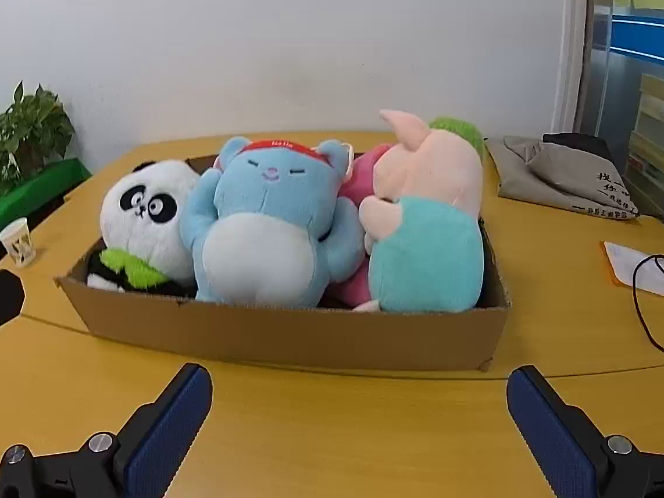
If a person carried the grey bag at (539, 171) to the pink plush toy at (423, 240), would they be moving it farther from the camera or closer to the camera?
closer
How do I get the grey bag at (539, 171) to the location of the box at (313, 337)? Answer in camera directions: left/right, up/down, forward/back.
left by 37.3 centimetres, then down by 22.9 centimetres, then back by 31.8 centimetres
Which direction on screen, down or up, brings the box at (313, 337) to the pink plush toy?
up
